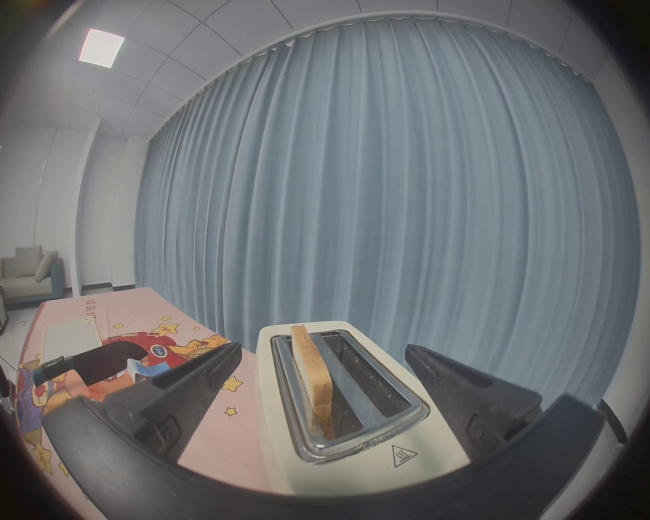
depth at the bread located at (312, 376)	9.4 centimetres.
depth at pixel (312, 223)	80.6 centimetres.
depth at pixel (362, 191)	71.8 centimetres.
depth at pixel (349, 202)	74.3 centimetres.
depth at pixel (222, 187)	104.3 centimetres.
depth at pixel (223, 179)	104.4 centimetres.
